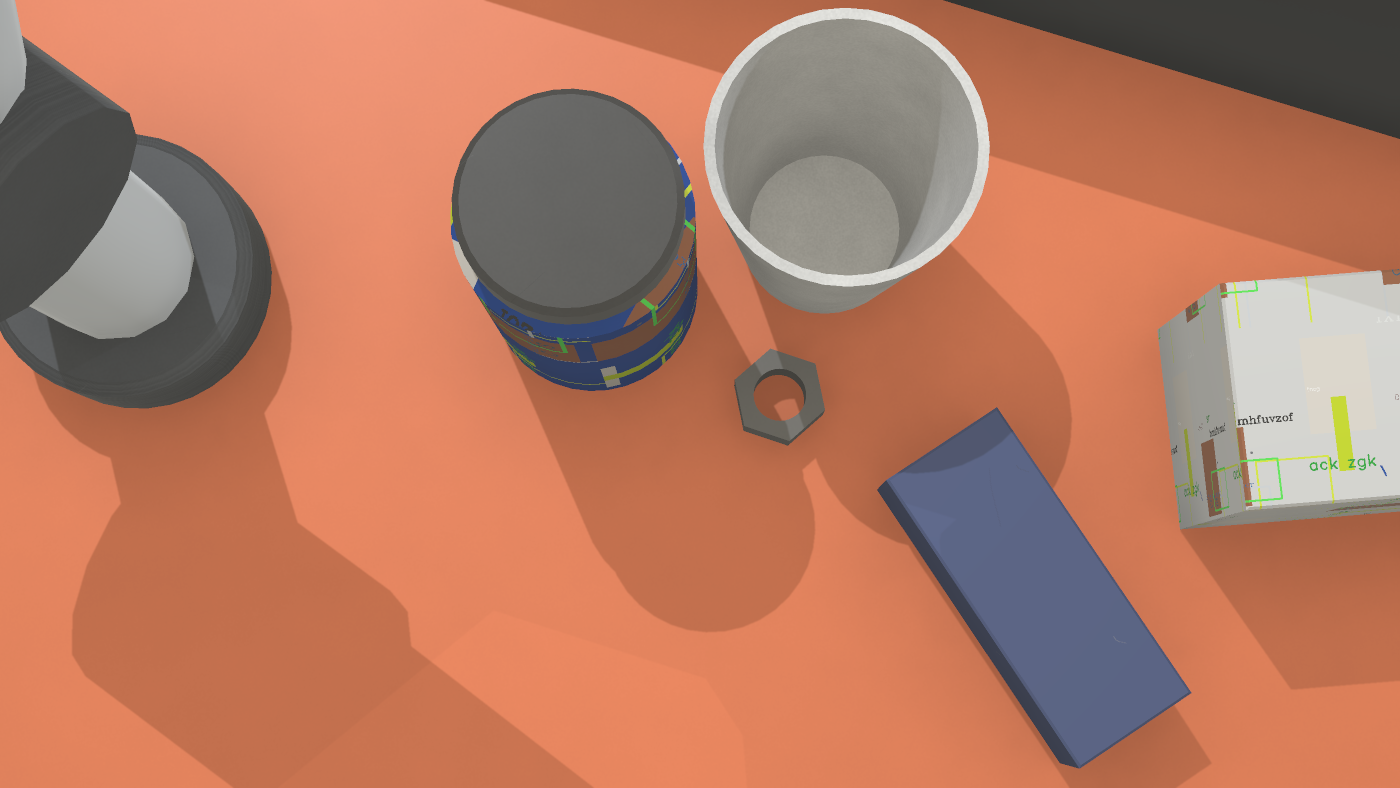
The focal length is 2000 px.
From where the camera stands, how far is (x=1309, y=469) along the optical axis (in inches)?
21.74

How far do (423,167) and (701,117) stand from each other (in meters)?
0.09

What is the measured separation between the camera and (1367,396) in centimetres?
55.5

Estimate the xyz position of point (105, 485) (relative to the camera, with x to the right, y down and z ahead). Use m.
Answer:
(-0.188, 0.029, 0.633)

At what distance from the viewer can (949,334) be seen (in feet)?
2.10

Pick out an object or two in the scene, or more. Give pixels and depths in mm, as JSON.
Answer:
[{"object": "block", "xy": [1033, 591], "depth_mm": 593}, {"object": "jar", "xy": [578, 237], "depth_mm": 513}]

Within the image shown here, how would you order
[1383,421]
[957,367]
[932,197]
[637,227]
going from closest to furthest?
[637,227], [1383,421], [932,197], [957,367]

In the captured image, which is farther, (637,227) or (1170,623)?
(1170,623)

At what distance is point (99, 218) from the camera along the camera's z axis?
487 mm

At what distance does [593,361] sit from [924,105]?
119 millimetres

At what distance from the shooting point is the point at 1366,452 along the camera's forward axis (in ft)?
1.81

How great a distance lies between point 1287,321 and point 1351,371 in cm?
2.2

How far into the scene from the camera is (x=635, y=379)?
626mm

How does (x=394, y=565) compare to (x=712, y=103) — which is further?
(x=394, y=565)

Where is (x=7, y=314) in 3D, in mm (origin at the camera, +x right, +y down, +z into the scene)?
(-164, -19, 475)

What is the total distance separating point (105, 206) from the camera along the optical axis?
19.12 inches

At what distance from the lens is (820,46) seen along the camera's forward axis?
559 millimetres

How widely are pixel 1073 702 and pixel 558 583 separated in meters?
0.16
